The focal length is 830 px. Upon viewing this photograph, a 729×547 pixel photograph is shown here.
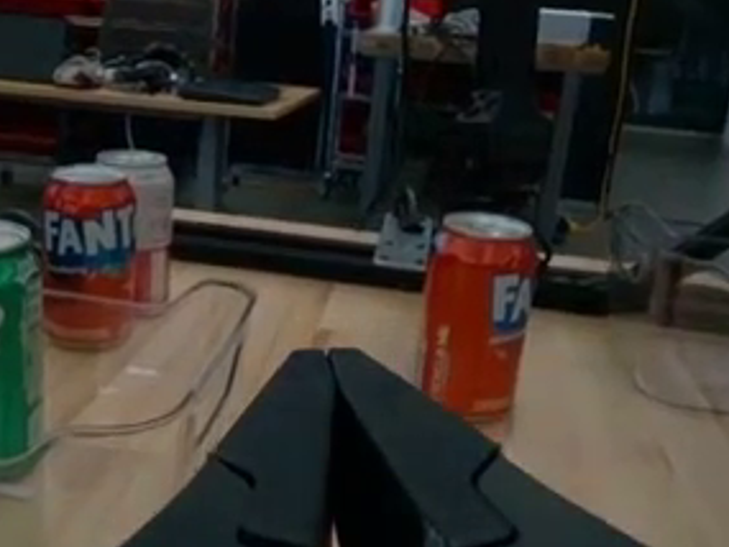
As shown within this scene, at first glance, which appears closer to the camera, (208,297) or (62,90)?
(208,297)

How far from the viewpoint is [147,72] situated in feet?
9.347

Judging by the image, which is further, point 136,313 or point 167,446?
point 136,313

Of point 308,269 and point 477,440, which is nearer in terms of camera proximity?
point 477,440

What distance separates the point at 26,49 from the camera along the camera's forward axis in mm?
2874

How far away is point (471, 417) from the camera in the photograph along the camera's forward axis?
0.539 m

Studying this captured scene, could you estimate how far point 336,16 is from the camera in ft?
9.798

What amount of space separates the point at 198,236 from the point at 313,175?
9.861 feet

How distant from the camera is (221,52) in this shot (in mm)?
3401

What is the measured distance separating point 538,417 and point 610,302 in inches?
9.73

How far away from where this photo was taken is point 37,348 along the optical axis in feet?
1.338

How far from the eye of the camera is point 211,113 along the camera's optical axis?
257.1 centimetres

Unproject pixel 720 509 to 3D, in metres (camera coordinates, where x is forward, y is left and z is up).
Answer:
(0.484, -0.189, -0.128)

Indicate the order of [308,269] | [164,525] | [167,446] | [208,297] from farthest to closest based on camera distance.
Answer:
[308,269] → [208,297] → [167,446] → [164,525]

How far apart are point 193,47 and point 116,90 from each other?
608 millimetres

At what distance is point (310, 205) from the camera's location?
345.4cm

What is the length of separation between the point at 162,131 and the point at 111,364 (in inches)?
111.57

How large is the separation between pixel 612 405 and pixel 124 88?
2521 millimetres

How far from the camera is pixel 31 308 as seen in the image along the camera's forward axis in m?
0.393

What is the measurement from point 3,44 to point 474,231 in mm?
2862

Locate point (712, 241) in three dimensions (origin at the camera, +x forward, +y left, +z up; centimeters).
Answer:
(74.4, -28.8, 2.8)

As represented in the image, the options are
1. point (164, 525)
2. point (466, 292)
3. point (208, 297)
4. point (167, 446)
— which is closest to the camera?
point (164, 525)

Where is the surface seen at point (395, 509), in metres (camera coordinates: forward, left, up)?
(0.075, -0.002, -0.021)
